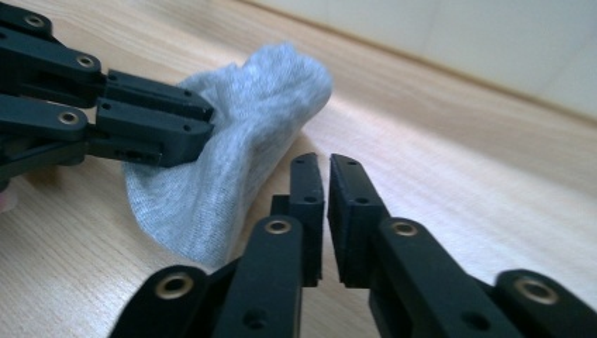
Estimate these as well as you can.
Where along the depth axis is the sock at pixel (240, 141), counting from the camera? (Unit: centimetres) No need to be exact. Approximately 9 cm.
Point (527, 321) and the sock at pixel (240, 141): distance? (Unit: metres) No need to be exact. Estimated: 0.08 m.
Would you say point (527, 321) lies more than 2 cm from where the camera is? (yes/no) yes
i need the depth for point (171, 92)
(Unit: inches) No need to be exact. I'd estimate 5 in.
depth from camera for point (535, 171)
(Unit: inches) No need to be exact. Roughly 5 in from the viewpoint.
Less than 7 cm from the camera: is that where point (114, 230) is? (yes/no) no
